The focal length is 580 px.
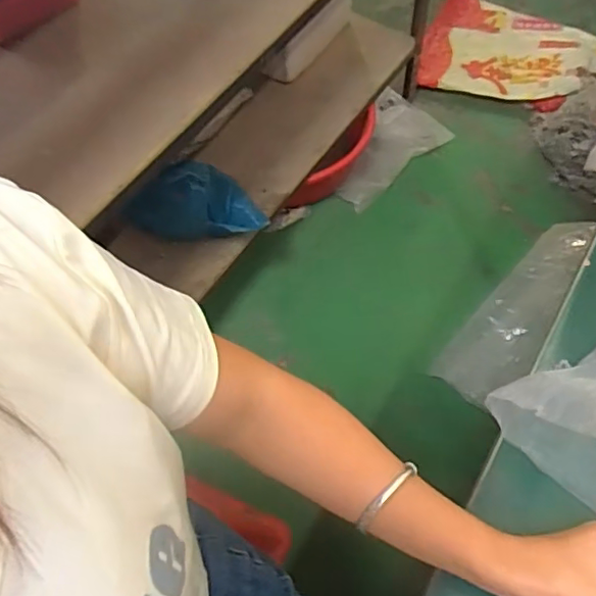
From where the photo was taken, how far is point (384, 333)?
4.334 ft

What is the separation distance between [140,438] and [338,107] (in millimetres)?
1194

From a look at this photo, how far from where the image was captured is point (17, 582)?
22.5 cm

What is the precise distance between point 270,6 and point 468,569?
3.043ft

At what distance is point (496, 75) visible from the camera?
162.1 centimetres

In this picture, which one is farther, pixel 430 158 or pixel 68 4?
pixel 430 158

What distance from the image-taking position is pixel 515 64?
63.43 inches

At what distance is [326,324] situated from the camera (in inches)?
53.57

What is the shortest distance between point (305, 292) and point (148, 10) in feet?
2.270

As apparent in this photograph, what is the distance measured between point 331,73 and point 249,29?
1.494 ft

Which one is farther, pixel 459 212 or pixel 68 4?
pixel 459 212

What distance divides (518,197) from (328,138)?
53.3 cm

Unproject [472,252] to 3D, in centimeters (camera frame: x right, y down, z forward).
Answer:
(41.7, -10.9, 137.9)

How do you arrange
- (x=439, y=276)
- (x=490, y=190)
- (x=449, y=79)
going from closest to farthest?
(x=439, y=276)
(x=490, y=190)
(x=449, y=79)

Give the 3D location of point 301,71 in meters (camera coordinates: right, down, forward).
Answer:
(0.009, -0.544, 1.379)

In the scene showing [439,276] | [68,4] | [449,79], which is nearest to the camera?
[68,4]

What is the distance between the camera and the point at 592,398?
0.358 meters

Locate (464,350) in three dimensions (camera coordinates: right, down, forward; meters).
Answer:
(0.354, 0.112, 1.225)

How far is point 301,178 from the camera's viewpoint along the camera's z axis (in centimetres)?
132.6

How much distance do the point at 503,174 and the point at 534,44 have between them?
0.438 m

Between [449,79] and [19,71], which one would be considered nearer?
[19,71]

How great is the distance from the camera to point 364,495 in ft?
1.344

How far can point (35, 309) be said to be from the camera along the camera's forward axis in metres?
0.246
